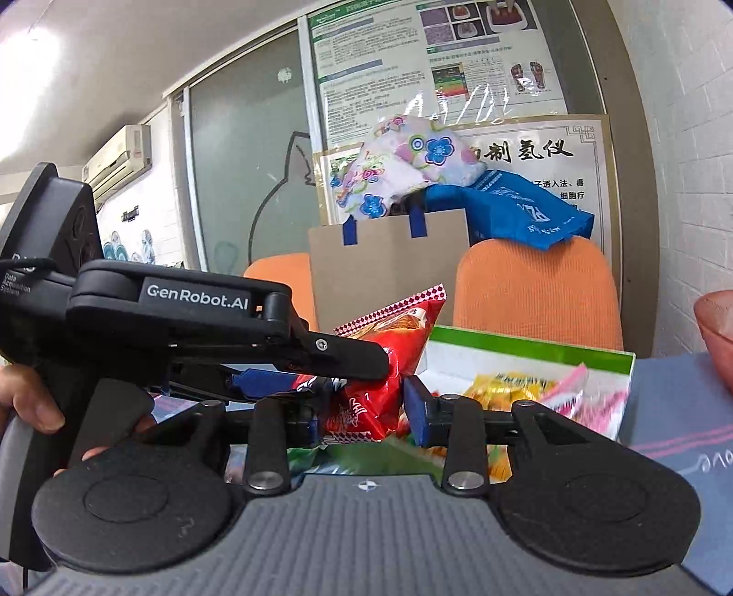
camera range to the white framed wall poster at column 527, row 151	824 mm
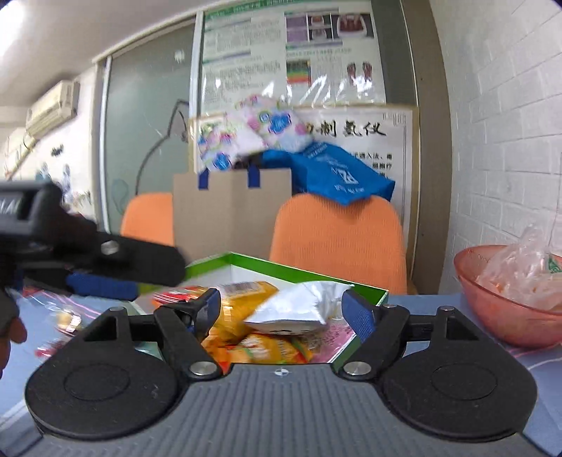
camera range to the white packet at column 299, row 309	203 mm
